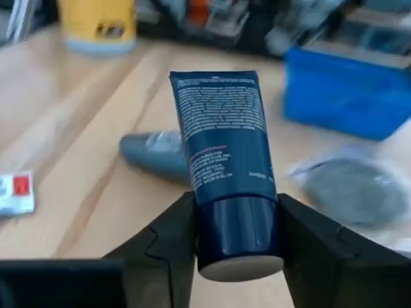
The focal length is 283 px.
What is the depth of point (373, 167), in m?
0.264
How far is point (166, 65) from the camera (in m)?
0.410
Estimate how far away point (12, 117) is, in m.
0.261
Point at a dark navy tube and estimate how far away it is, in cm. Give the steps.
Position in the image: (222, 128)
Edge pixels: (213, 72), (245, 280)
Apparent size = √((245 - 213)² + (280 - 72)²) = 210 px
Actual size ≈ 7.8 cm
Depth = focal length · actual size / apparent size = 283 · 7.8 / 210 = 10.5 cm
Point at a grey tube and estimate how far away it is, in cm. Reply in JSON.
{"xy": [155, 154], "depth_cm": 20.7}
